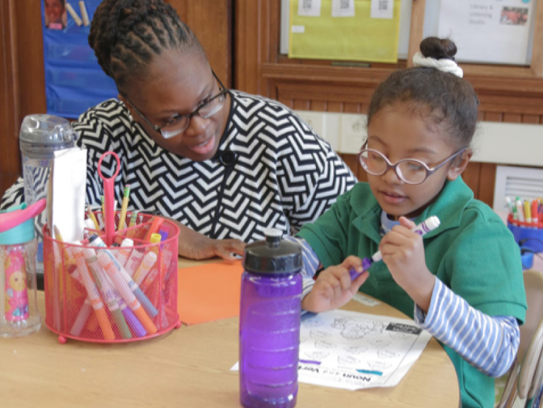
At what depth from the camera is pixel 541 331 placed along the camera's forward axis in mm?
1122

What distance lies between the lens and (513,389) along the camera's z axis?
3.82 ft

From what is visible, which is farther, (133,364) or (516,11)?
(516,11)

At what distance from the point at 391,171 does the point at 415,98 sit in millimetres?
130

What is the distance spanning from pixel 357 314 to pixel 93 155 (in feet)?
2.56

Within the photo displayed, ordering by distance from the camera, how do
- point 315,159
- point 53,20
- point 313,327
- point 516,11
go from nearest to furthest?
1. point 313,327
2. point 315,159
3. point 516,11
4. point 53,20

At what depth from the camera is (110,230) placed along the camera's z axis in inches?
41.8

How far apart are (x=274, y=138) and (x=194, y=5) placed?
4.93 ft

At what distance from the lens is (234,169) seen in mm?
1653

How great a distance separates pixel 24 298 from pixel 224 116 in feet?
2.28

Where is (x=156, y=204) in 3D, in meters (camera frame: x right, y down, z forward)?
(-0.27, 0.00, 1.67)

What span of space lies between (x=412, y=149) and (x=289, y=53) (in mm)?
1844

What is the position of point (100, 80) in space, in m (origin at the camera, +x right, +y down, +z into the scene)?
(-0.77, -0.55, 3.24)

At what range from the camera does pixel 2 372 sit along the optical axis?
967 mm

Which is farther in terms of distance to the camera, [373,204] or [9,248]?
[373,204]

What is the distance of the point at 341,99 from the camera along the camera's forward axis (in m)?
2.94

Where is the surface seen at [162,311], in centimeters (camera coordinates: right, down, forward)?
(-16, 16, 107)

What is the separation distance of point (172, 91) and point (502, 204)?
1.81 metres

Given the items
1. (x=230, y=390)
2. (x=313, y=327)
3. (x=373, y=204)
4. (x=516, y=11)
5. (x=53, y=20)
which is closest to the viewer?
(x=230, y=390)

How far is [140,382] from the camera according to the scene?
3.10 ft

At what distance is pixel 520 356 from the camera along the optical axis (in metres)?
1.24

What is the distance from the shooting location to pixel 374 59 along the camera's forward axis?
113 inches

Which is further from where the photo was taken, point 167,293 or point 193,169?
point 193,169
